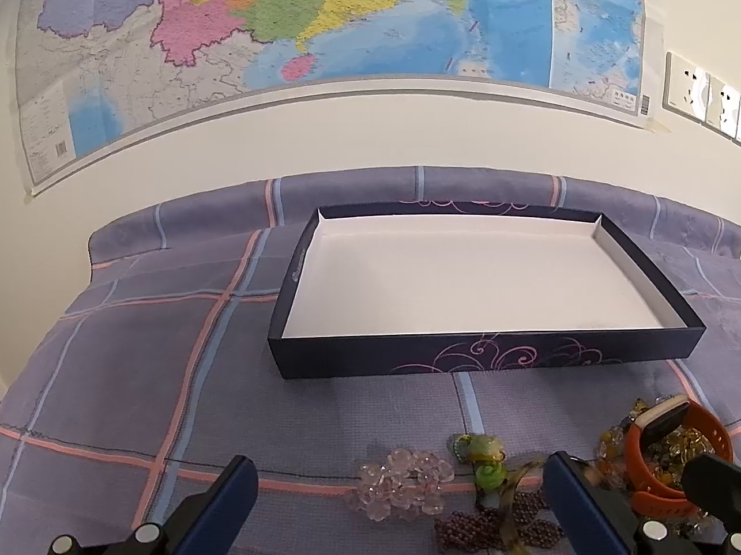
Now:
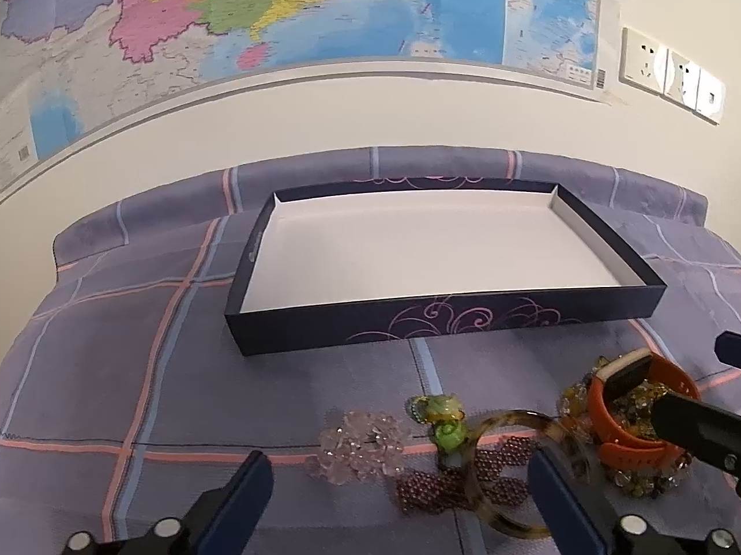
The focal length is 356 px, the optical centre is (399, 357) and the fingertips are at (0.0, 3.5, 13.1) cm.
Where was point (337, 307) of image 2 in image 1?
[384, 339]
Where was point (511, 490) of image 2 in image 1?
[544, 532]
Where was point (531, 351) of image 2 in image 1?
[572, 392]
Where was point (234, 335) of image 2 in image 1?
[275, 358]
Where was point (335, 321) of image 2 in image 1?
[381, 352]
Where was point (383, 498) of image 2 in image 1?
[421, 536]
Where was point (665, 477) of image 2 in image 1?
[690, 524]
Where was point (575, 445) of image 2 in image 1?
[609, 490]
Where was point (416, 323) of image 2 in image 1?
[461, 358]
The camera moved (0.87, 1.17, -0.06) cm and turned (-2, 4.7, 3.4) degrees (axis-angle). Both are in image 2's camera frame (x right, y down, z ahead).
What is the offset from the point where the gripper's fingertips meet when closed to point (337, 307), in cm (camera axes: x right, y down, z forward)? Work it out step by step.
Match in image 1: (384, 339)
Lens distortion: too large to triangulate
Depth by eye ≈ 18.2 cm
Right of the camera = (x - centre x) · depth / focal length = (337 - 399) · 18.2 / 356 = -3.2 cm
Down from the camera = (y - centre y) · depth / focal length = (307 - 357) · 18.2 / 356 = -2.6 cm
From the fingertips = (right, down, depth) - fingertips = (-3.2, -2.6, 18.2) - (0.0, 3.5, 13.1) = (-3.2, -6.1, 5.1) cm
Between the fingers? no
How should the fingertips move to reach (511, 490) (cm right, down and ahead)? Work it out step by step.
Match in image 1: (544, 532)
Lens distortion: too large to triangulate
Depth by eye ≈ 14.4 cm
Right of the camera ≈ 4.9 cm
Down from the camera ≈ 5.9 cm
From the fingertips = (right, down, depth) - fingertips = (4.9, 5.9, 14.4) - (0.0, 3.5, 13.1) = (4.9, 2.4, 1.3) cm
Between the fingers? no
